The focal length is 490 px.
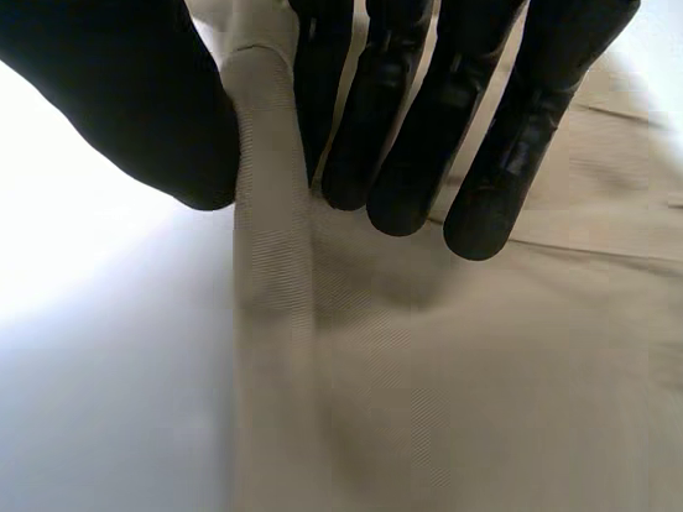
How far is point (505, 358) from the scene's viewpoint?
0.18m

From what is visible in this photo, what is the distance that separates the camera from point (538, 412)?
181 millimetres

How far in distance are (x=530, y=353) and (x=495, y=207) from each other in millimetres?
91

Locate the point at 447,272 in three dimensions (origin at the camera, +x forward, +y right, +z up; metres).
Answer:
(0.186, 0.040, -0.006)

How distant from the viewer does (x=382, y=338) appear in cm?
17.4

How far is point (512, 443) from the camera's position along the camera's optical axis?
177 mm

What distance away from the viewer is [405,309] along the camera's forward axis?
0.18 m

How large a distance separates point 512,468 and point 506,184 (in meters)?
0.12

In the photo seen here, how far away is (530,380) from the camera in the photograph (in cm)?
18.3

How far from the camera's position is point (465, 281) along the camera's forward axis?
18.7 cm

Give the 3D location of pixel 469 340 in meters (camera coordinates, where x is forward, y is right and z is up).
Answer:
(0.182, 0.047, -0.031)

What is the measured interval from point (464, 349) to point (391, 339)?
28 mm

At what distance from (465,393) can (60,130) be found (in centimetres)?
19.5

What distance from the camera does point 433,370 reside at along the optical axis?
17.6 centimetres

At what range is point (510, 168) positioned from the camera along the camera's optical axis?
4.59 inches

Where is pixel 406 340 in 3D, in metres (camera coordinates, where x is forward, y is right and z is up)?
(0.176, 0.023, -0.030)
